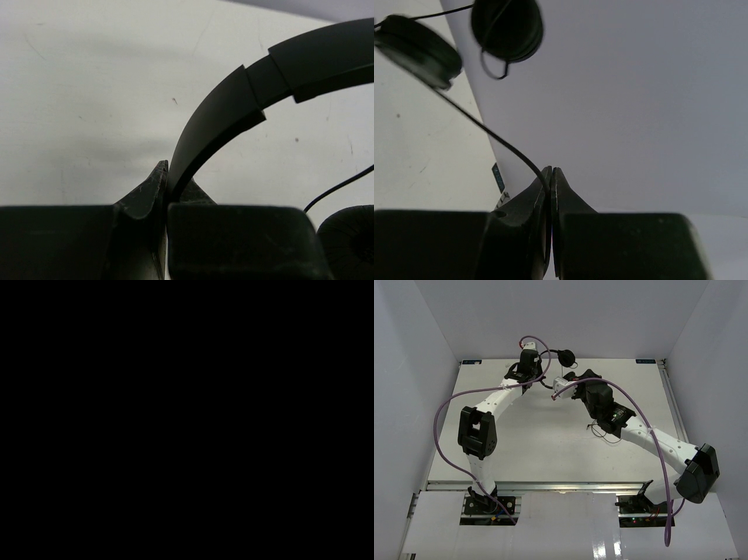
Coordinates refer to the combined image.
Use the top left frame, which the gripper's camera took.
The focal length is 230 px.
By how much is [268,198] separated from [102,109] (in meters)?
0.269

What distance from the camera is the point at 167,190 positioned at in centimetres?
9.3

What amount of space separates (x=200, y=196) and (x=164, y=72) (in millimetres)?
266

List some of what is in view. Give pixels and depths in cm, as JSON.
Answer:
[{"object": "thin headband", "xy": [233, 111], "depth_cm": 6.4}]

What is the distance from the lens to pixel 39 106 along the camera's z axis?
11.06 inches

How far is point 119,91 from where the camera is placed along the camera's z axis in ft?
1.003

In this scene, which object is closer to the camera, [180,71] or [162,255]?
[162,255]

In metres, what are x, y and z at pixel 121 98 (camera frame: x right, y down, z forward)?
(-0.081, -0.059, 0.306)

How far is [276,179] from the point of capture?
0.349m

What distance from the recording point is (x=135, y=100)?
1.016ft

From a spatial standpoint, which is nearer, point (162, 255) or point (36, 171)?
point (162, 255)

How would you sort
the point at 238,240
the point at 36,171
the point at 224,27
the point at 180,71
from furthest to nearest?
the point at 224,27 → the point at 180,71 → the point at 36,171 → the point at 238,240

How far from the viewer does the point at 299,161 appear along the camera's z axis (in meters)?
0.362

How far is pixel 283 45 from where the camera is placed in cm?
6.4

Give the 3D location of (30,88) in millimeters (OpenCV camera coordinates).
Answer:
(-188, -67, 280)

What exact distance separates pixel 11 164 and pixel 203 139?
288 millimetres

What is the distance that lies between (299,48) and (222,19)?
0.337 m

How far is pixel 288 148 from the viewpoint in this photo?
1.180ft
